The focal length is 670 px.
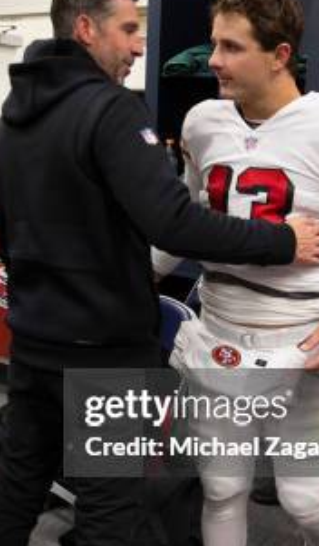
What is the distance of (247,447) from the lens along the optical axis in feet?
5.11

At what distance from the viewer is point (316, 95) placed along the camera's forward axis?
1443 millimetres

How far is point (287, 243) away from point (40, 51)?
0.62 meters

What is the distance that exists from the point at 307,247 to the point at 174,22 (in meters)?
1.66

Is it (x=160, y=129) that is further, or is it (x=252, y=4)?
(x=160, y=129)

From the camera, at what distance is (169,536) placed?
6.06 feet

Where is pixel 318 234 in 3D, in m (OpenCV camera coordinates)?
(0.33, -0.08, 1.35)

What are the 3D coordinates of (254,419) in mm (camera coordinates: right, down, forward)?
(219, 335, 1542)

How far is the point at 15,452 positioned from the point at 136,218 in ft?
2.01

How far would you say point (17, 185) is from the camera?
1.34m

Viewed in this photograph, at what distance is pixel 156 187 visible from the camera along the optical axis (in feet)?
3.94

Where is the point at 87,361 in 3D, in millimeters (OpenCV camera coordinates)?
(-141, 175, 1347)

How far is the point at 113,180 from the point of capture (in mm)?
1214

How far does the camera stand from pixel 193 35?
2776 mm

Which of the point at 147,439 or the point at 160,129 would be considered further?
the point at 160,129

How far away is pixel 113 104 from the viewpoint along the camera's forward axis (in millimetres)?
1216

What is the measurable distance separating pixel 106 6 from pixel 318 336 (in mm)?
782

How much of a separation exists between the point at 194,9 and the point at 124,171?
6.02ft

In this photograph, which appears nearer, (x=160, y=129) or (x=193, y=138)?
(x=193, y=138)

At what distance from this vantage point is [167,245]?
1.23m

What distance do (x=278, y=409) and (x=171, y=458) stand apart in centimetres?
76
